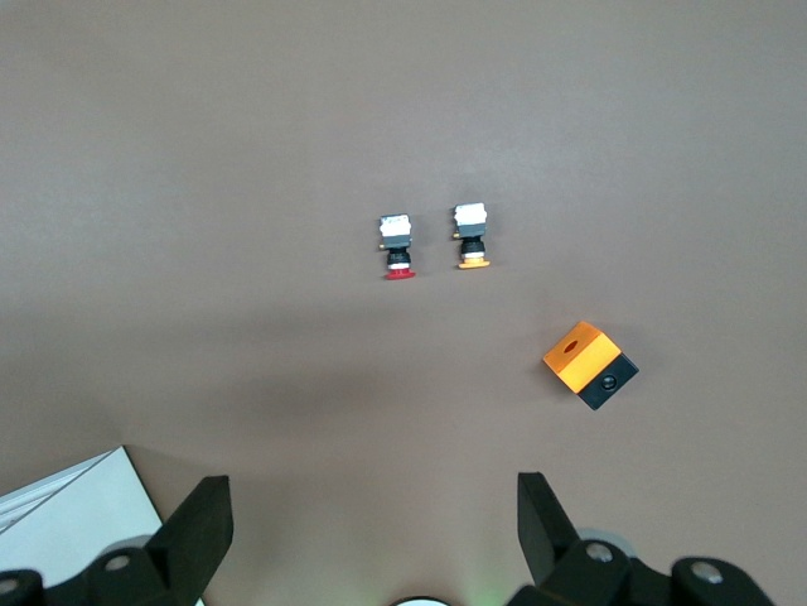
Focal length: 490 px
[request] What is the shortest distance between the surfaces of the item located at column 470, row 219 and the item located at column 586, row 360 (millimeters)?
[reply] 132
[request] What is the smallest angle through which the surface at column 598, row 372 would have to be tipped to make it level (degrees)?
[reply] 1
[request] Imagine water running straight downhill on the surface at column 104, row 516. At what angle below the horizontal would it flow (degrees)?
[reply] 89
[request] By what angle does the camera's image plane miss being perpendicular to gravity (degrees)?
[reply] 10
